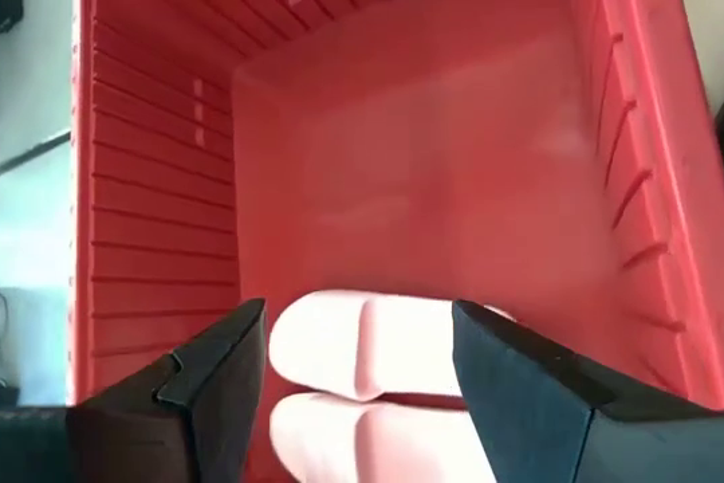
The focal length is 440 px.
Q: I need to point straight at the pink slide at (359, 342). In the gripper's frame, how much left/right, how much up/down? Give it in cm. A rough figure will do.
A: Right: 2cm, down: 16cm
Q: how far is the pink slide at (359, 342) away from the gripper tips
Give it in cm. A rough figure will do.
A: Around 29cm
